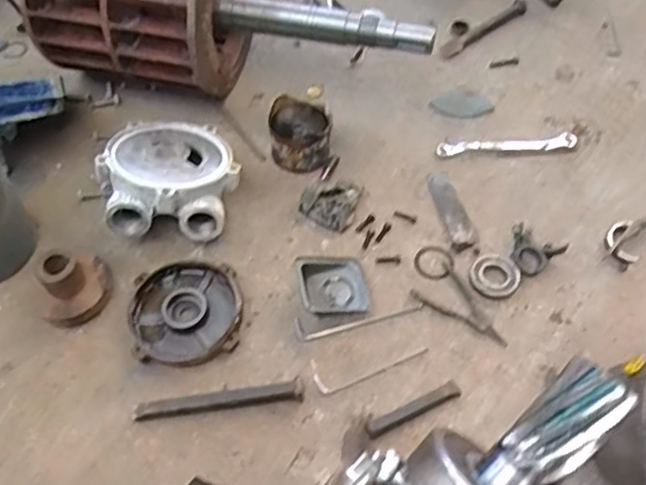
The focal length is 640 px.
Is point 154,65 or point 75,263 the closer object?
point 75,263

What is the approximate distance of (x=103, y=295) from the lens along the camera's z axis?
91.4 centimetres

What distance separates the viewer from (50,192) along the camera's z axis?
107.4 cm

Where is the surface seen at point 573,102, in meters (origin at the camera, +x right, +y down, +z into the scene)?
(0.442, -0.247, 1.144)

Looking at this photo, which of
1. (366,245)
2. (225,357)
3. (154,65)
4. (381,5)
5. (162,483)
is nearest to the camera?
(162,483)

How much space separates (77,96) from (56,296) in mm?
503

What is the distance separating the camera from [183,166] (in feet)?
3.201

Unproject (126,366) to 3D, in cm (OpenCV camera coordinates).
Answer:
(-27.1, 17.0, 86.6)

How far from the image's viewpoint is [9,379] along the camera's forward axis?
0.879 metres

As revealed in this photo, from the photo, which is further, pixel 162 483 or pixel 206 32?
pixel 206 32

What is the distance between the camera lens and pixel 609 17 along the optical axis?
126.6cm

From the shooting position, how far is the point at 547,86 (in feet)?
3.825

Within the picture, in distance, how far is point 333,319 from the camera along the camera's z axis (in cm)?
89.7

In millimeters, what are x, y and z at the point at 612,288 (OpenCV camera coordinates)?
(414, 65, 928)

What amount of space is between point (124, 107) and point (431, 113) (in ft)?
1.890

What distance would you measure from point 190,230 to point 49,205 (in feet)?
0.915

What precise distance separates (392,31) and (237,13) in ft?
0.849

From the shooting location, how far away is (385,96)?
1.165 meters

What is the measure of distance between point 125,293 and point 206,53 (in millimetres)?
418

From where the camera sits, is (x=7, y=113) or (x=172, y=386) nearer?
(x=172, y=386)

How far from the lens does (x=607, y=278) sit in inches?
36.81

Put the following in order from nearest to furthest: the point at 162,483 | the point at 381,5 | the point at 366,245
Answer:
the point at 162,483
the point at 366,245
the point at 381,5

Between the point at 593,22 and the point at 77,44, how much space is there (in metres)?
0.982
